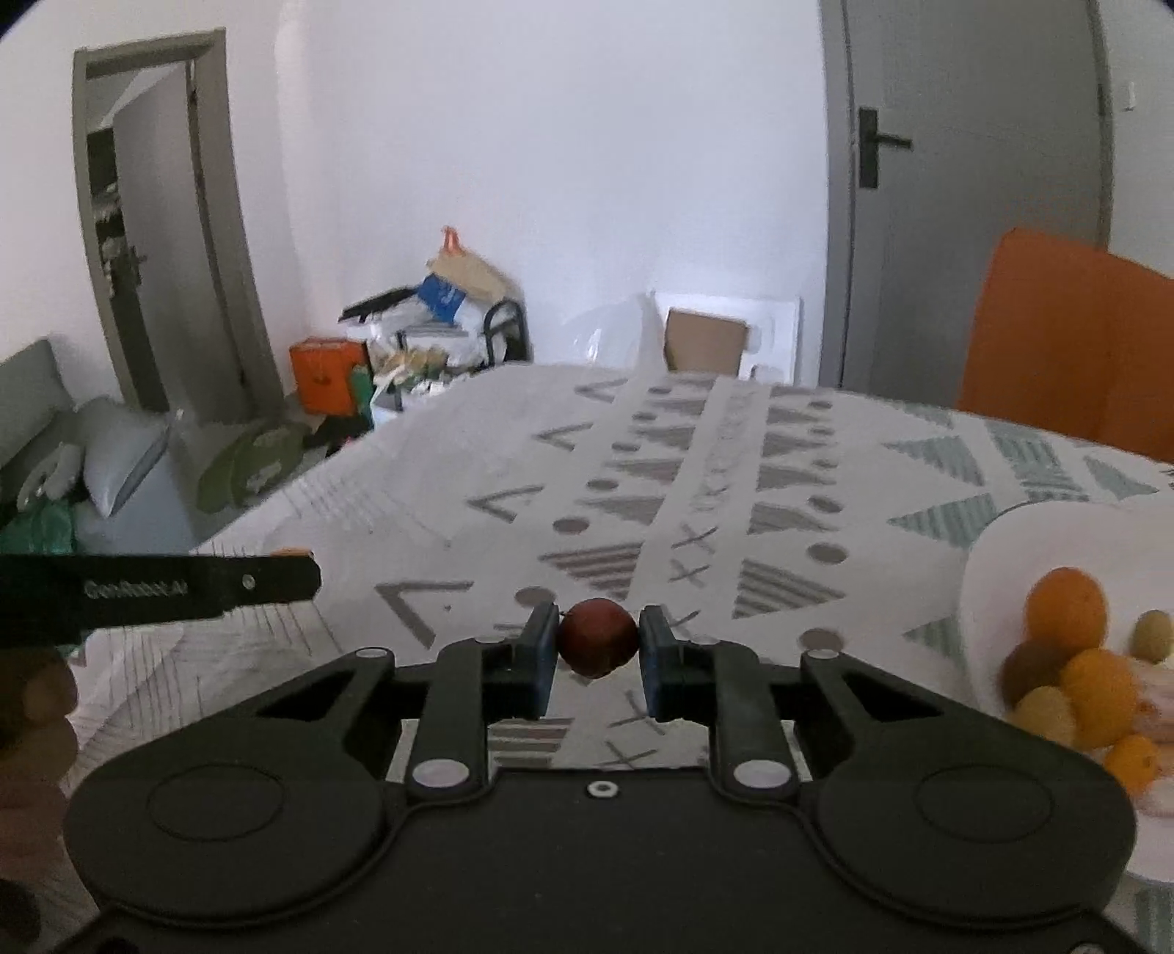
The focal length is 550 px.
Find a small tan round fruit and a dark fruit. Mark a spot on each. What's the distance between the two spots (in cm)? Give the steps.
Small tan round fruit: pixel (1045, 710), depth ≈ 12.8 cm
Dark fruit: pixel (596, 634), depth ≈ 12.3 cm
Offset across the image ≈ 15.6 cm
Depth offset = 12.8 - 12.3 = 0.5 cm
Total distance = √(offset across the image² + depth offset²) = √(15.6² + 0.5²) = 15.6 cm
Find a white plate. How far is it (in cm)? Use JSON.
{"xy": [996, 594], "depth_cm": 17.8}
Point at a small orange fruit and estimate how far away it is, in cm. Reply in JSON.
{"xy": [1065, 610], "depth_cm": 15.4}
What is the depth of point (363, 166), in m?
1.753
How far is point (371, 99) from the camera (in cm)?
158.4
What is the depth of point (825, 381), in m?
1.548
